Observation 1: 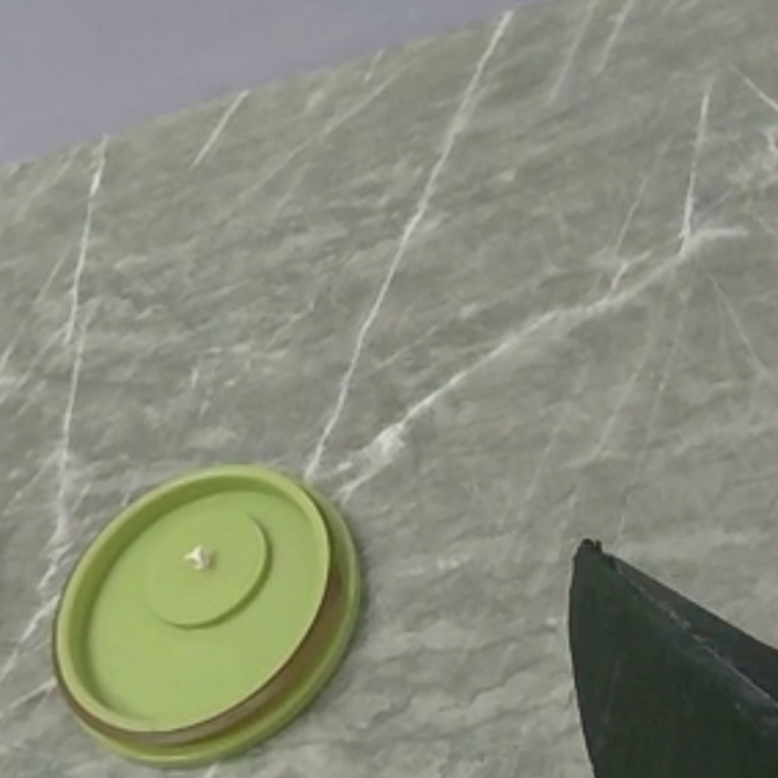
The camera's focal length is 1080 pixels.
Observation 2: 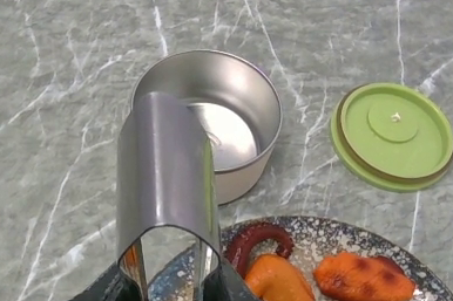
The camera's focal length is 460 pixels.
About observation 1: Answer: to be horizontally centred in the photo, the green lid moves right.
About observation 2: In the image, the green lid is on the right.
